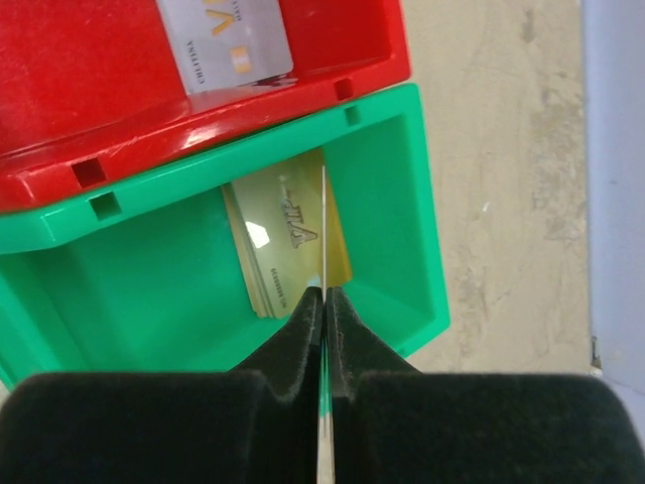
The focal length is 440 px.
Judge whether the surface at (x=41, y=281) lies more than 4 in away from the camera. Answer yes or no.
Yes.

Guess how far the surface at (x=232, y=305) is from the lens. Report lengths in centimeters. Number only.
23.7

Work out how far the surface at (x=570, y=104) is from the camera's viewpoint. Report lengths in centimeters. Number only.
37.1

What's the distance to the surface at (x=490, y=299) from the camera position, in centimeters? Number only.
36.9

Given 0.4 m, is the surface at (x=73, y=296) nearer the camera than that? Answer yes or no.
Yes.

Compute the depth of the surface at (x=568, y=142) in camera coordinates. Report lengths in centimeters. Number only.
38.2

